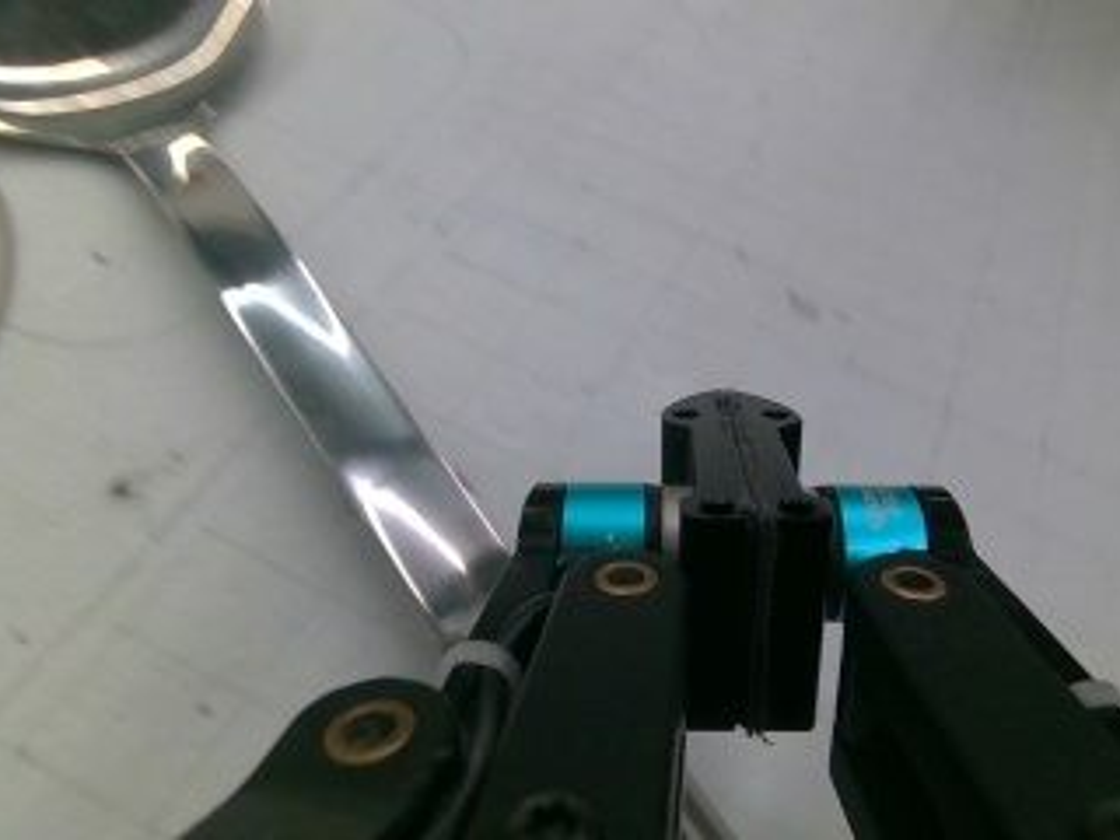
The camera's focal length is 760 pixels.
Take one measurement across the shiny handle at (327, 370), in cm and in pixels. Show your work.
True size ≈ 1.7 cm
Edge pixels: (288, 397), (361, 349)
Size in pixels = √((361 - 288)² + (397 - 349)²) = 87 px
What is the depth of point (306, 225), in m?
0.175
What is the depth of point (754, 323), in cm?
18.0
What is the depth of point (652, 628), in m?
0.060
